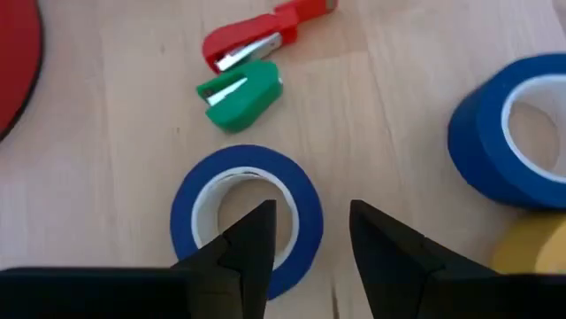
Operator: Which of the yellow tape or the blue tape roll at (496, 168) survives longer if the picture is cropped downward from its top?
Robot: The yellow tape
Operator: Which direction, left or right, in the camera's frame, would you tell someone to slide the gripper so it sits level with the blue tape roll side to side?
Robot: Right
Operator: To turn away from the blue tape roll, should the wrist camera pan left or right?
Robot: Left
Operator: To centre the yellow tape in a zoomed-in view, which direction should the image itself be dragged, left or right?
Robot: Left
